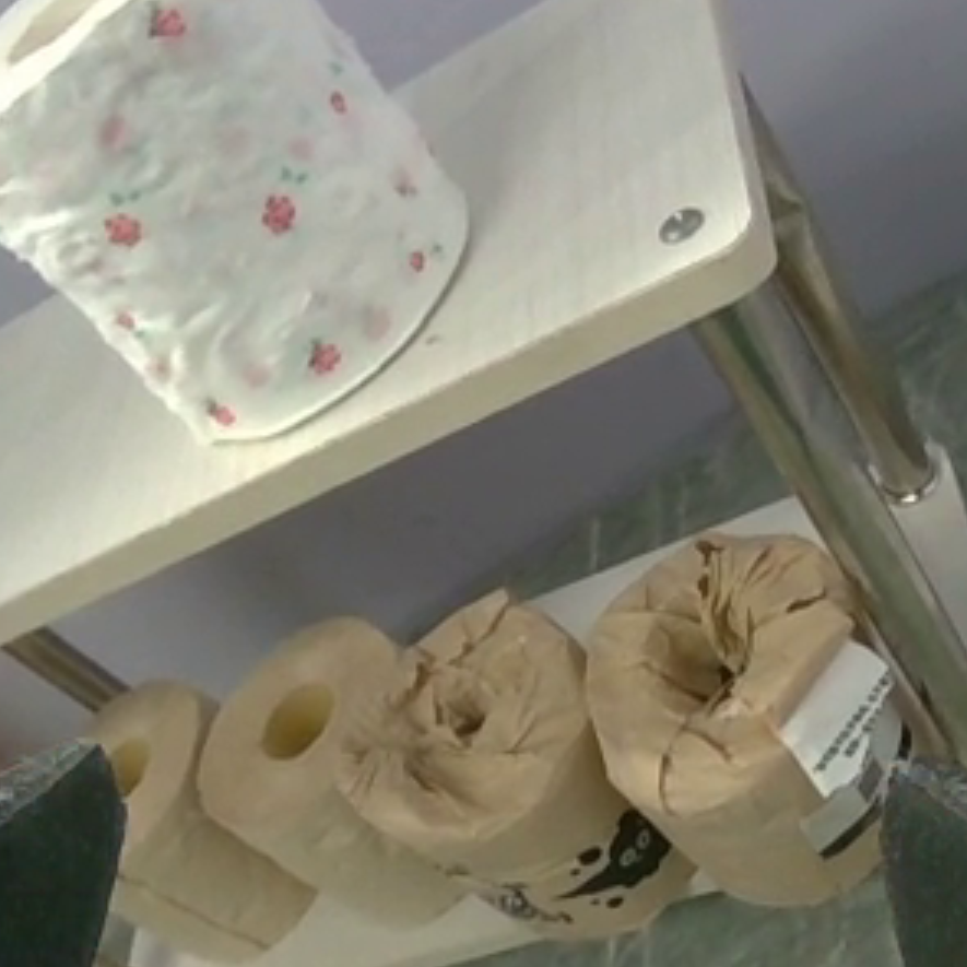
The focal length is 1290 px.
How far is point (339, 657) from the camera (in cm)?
60.1
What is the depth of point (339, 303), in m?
0.356
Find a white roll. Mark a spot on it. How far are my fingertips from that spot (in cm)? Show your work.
Where the fingertips would meet: pixel (522, 769), depth: about 14.9 cm
White roll: pixel (165, 126), depth: about 31.5 cm
Ahead = object depth - fingertip depth = 31.5 - 14.9 = 16.6 cm
Right of the fingertips: about -9.1 cm
Down from the fingertips: about -13.9 cm
Straight-line distance = sqrt(ahead^2 + right^2 + down^2) = sqrt(16.6^2 + (-9.1)^2 + (-13.9)^2) = 23.5 cm
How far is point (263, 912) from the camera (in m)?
0.657
